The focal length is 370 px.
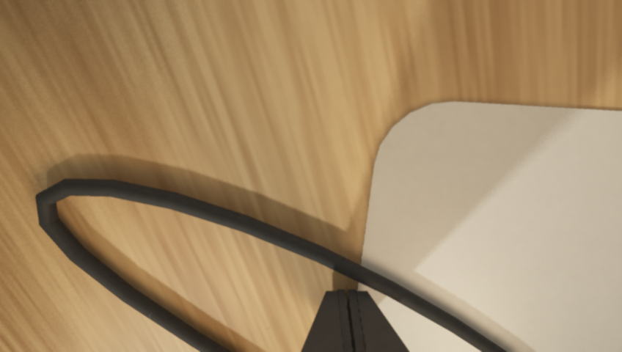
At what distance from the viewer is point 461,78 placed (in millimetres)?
90

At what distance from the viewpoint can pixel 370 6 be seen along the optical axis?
0.276 feet

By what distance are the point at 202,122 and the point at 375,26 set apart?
4.8cm

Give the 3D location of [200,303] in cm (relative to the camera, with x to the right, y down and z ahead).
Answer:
(-3.5, 4.1, 11.8)

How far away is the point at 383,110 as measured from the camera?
0.307 ft

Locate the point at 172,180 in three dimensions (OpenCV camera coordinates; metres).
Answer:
(-0.038, 0.001, 0.101)

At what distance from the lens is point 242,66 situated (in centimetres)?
8.9

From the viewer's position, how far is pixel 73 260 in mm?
105

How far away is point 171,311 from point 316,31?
9.6 cm

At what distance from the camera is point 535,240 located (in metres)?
0.108

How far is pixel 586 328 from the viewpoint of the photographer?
121 mm

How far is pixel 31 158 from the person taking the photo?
0.324 feet

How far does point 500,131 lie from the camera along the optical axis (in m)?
0.095

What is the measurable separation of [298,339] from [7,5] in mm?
121

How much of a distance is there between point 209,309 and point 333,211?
2.08 inches

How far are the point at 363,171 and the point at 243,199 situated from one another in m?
0.034

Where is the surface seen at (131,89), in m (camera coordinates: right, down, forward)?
(-0.044, -0.021, 0.092)
